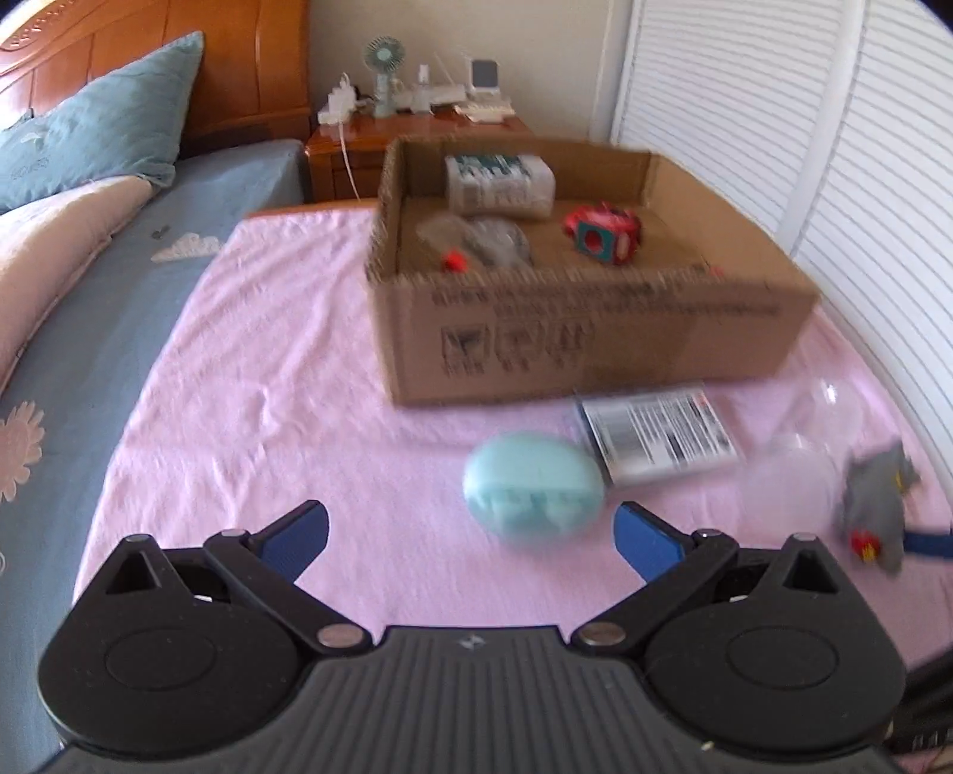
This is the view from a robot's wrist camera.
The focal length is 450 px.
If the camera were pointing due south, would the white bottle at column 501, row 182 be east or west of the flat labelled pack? East.
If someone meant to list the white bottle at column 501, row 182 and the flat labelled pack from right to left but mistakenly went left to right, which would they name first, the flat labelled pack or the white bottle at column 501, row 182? The white bottle.
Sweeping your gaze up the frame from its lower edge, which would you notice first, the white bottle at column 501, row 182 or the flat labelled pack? The flat labelled pack.
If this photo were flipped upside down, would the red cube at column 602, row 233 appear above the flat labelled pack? No.
